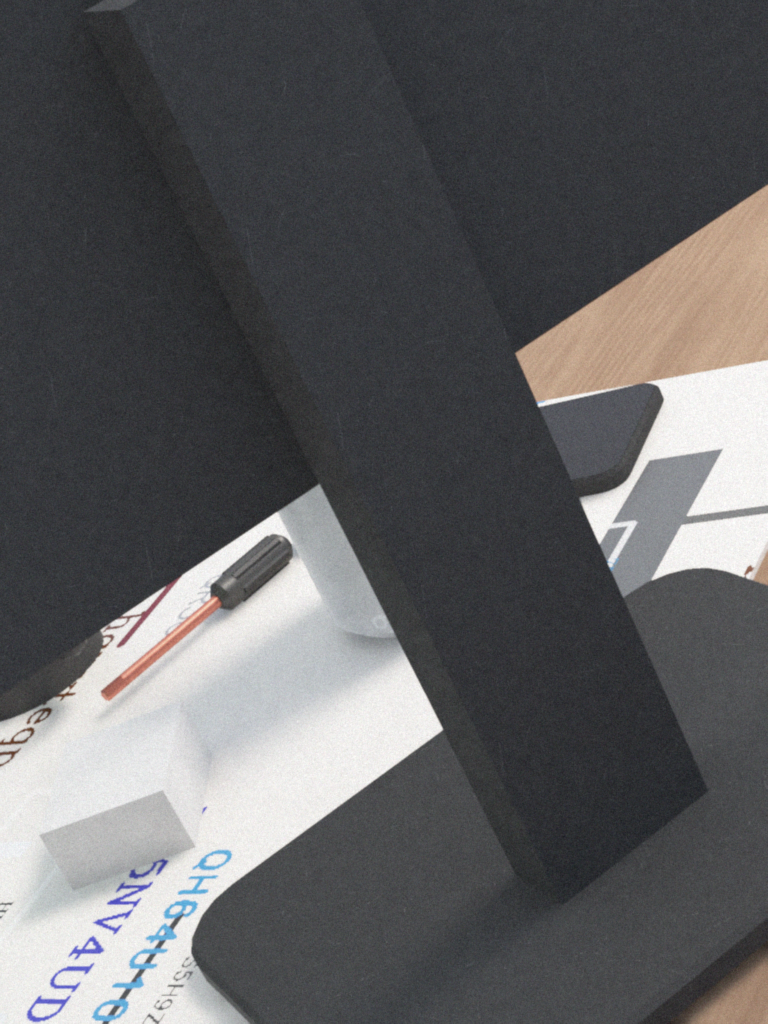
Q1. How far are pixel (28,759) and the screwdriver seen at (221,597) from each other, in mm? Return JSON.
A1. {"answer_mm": 102}

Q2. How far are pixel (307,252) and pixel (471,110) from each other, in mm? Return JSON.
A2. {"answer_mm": 74}

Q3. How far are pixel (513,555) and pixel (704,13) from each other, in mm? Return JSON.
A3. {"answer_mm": 161}

